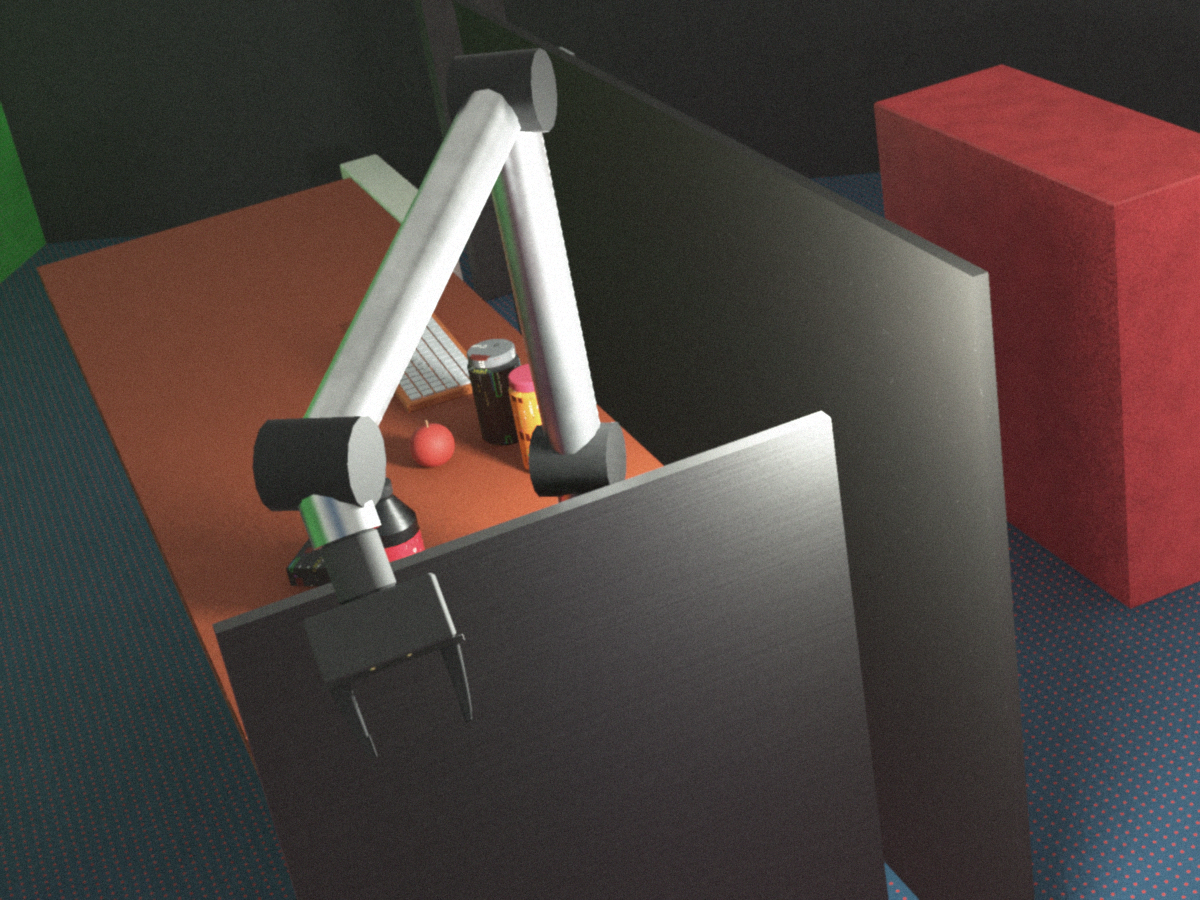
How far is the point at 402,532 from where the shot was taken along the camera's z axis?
2.188 metres

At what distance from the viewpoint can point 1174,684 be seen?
329.3 centimetres

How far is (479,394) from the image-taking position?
8.424 ft

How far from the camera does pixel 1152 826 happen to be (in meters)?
2.982

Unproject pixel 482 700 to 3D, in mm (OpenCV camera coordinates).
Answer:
(-119, 254, 1903)

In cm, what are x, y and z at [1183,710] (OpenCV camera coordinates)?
(100.4, 44.8, 322.6)

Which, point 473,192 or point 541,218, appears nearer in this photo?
point 473,192

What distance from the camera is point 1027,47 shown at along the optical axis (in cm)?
549.5

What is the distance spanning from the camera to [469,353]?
100.91 inches

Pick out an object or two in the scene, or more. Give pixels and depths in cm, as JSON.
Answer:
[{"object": "jar", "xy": [493, 389], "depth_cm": 255.4}]

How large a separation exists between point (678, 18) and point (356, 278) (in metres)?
2.680

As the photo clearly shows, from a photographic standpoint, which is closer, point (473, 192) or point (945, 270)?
point (473, 192)

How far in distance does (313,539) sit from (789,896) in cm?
83.0

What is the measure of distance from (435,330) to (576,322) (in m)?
0.962

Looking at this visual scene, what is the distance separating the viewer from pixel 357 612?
163.2cm

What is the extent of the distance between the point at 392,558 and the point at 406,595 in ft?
1.861

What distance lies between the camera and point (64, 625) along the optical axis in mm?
4122

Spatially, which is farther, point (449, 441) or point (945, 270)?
point (449, 441)
